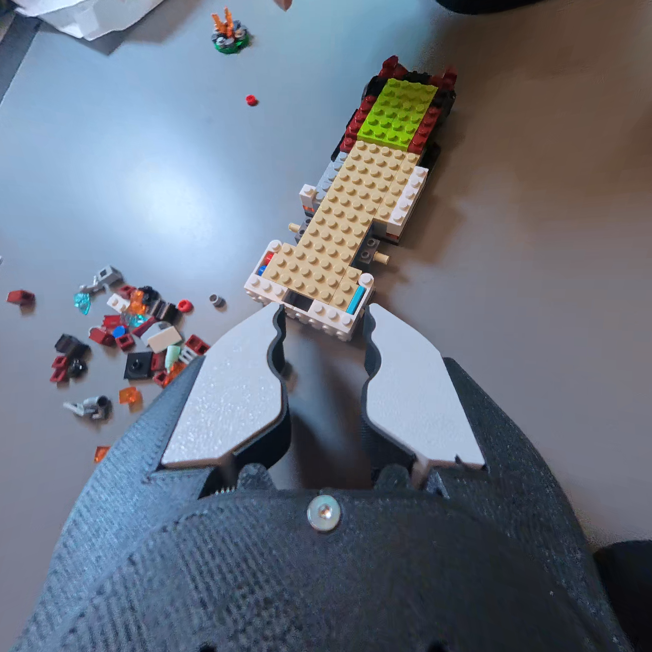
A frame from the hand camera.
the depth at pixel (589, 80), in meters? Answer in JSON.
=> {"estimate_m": 0.180}
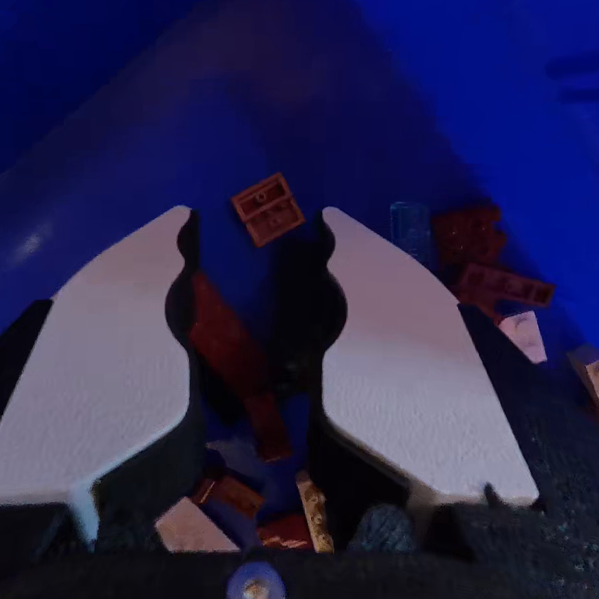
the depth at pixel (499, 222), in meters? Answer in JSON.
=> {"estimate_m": 0.152}
